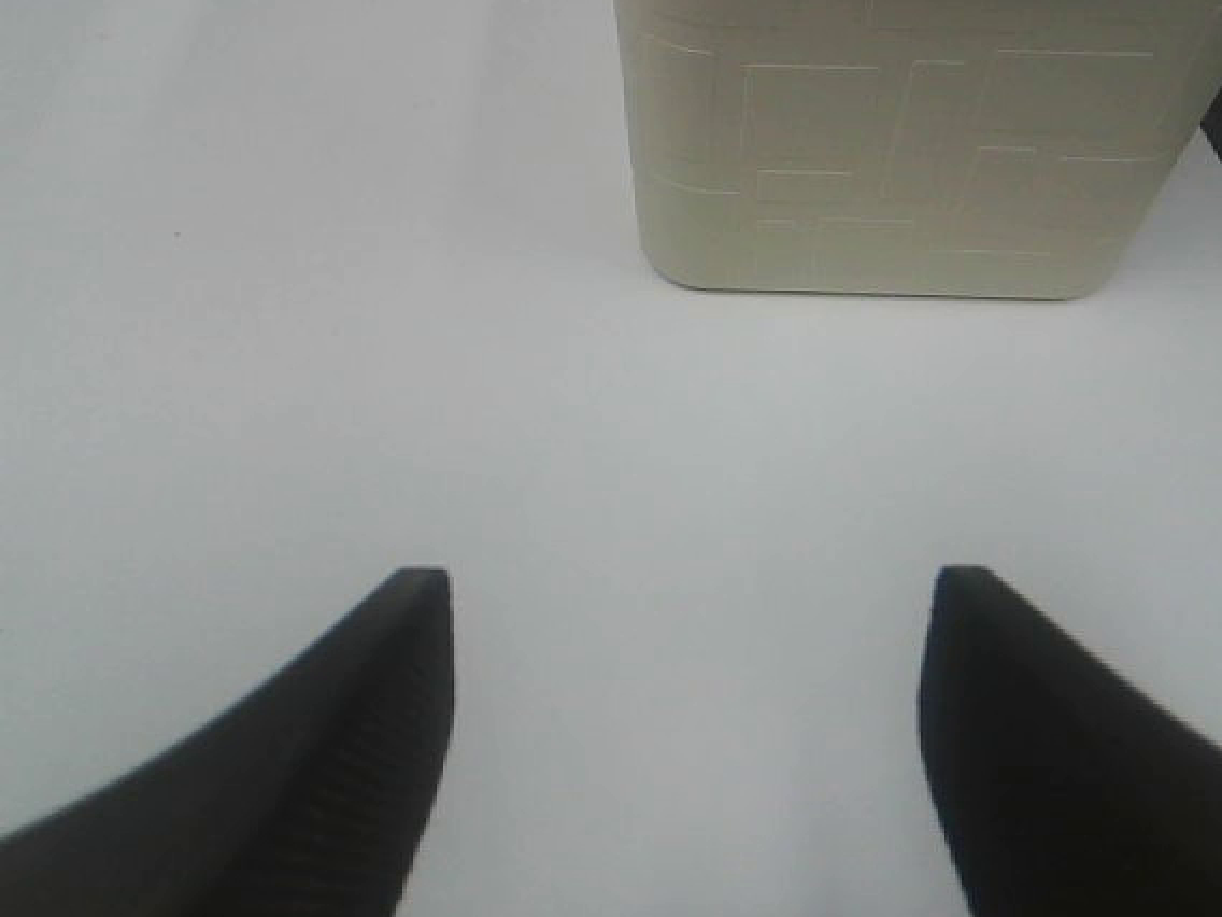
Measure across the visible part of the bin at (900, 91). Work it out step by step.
Physical size ≈ 21.7 cm
Opposite edges: (627, 93), (1214, 93)
Apparent size = 1214 - 627 = 587 px
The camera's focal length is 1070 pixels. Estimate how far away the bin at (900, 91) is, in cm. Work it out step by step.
Depth = focal length × physical size / apparent size = 1070 × 21.7 / 587 = 39.6 cm
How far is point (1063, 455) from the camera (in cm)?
44.1
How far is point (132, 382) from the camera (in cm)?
44.8
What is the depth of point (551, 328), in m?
0.476
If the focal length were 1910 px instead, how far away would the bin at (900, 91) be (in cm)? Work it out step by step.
Depth = focal length × physical size / apparent size = 1910 × 21.7 / 587 = 70.6 cm
